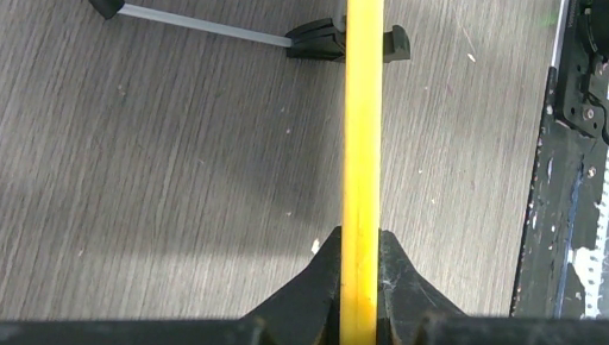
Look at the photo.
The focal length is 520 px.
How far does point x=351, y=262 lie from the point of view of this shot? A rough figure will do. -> Somewhere near 8 cm.
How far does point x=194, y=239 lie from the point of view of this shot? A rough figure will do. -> Somewhere near 26 cm.
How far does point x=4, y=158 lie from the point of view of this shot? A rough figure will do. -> Somewhere near 22 cm.
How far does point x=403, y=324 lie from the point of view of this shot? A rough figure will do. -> Somewhere near 8 cm.
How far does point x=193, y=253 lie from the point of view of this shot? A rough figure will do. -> Somewhere near 26 cm.
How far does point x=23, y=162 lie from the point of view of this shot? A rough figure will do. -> Somewhere near 22 cm.
